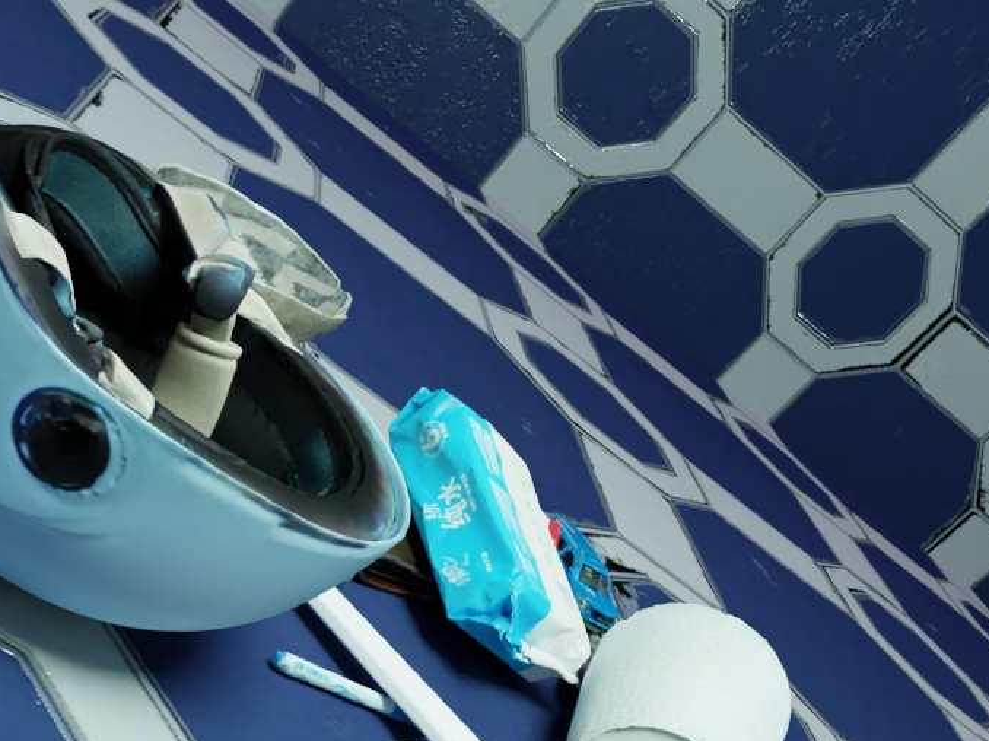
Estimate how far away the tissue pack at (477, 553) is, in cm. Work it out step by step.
Endpoints: (438, 389), (536, 680)
Physical size ~ 20.5 cm
Size in pixels = sqrt((536 - 438)**2 + (680 - 389)**2) = 307 px
Focal length ~ 1340 px
Depth = focal length * physical size / size in pixels = 1340 * 20.5 / 307 = 89.5 cm
